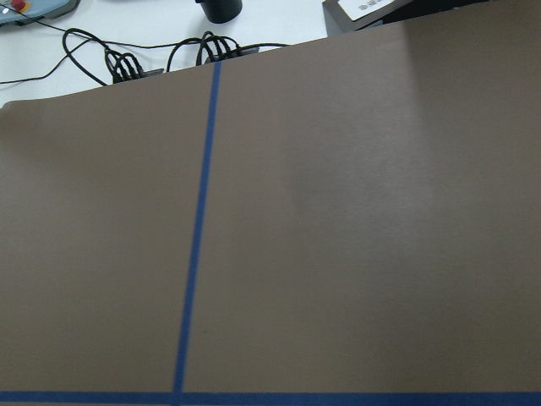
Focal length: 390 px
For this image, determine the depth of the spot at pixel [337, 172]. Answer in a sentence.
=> Seen from the camera, the spot at pixel [337, 172] lies at a depth of 401 millimetres.
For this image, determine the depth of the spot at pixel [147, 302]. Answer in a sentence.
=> Seen from the camera, the spot at pixel [147, 302] lies at a depth of 399 millimetres.
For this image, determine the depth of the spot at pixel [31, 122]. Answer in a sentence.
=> Seen from the camera, the spot at pixel [31, 122] lies at a depth of 569 millimetres.
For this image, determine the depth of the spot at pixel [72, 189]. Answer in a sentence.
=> Seen from the camera, the spot at pixel [72, 189] lies at a depth of 492 millimetres.
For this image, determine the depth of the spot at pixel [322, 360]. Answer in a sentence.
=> Seen from the camera, the spot at pixel [322, 360] lies at a depth of 331 millimetres.
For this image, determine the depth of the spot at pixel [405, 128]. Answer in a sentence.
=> Seen from the camera, the spot at pixel [405, 128] lies at a depth of 401 millimetres.
